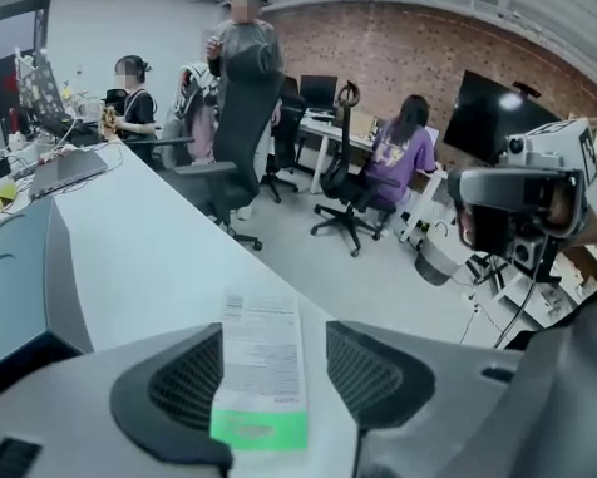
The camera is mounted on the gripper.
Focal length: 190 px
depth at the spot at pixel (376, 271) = 144.0 centimetres.
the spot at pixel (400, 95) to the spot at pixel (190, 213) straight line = 263.6 centimetres.
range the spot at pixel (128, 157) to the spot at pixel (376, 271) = 161.0 centimetres.
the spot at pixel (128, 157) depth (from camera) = 42.2 centimetres.
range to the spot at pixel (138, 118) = 90.6 centimetres.
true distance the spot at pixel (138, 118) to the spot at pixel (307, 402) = 167.4 centimetres.
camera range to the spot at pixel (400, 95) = 179.3 centimetres.
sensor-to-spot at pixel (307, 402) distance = 12.4 centimetres.
